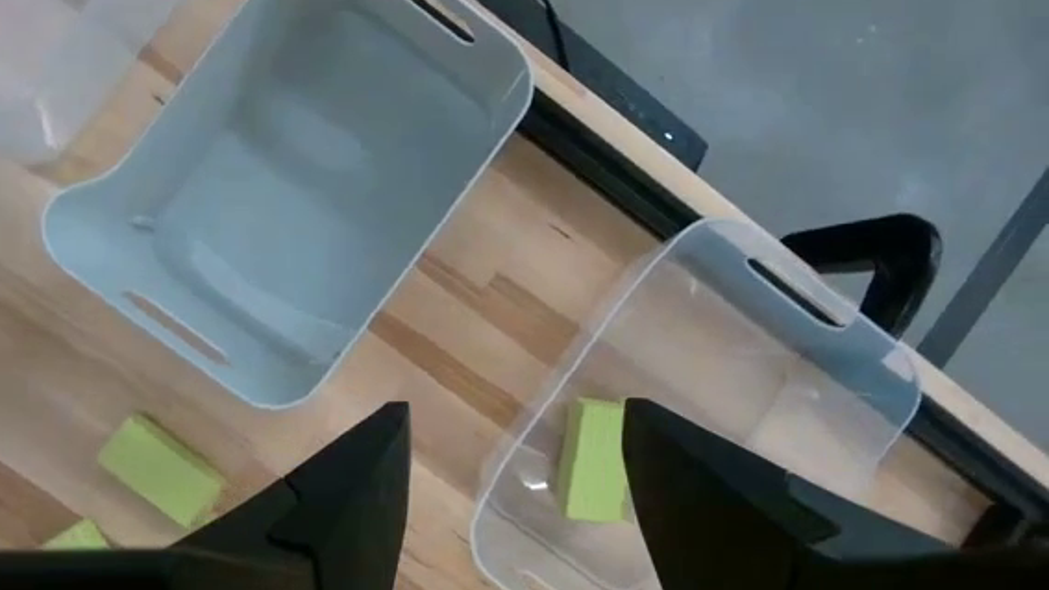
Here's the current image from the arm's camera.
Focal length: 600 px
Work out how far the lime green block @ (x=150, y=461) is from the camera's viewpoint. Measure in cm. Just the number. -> 32.6
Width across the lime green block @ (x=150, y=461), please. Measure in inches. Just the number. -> 1.3
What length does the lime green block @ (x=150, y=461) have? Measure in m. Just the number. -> 0.064
